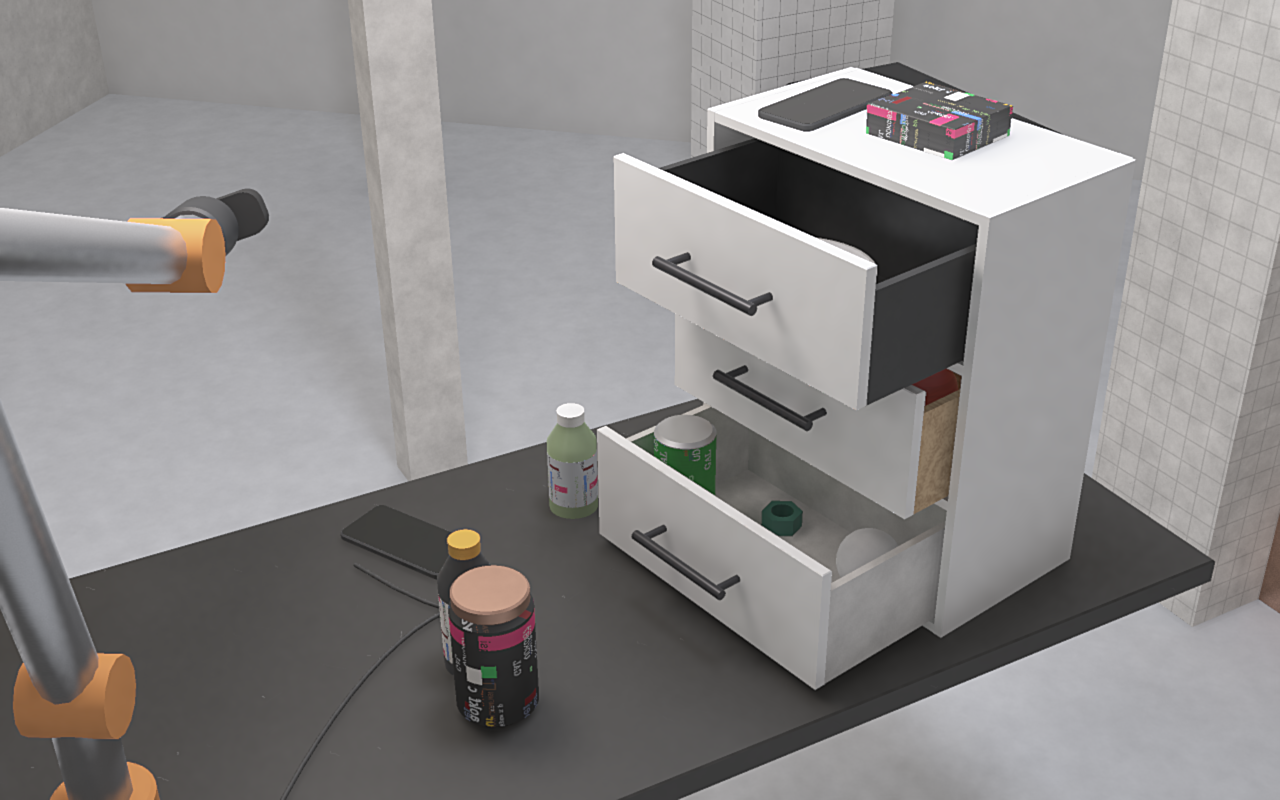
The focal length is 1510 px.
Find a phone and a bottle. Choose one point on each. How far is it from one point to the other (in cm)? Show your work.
Phone: at (400, 539), depth ≈ 163.5 cm
Bottle: at (572, 465), depth ≈ 164.5 cm
Difference across the image ≈ 20.3 cm
Depth difference = 164.5 - 163.5 = 1.0 cm
Distance = sqrt(difference across the image^2 + depth difference^2) = sqrt(20.3^2 + 1.0^2) = 20.3 cm
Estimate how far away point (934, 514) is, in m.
1.516
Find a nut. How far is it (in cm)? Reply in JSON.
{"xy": [782, 518], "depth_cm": 161.9}
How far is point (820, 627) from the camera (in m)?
1.377
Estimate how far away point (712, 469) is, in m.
1.592
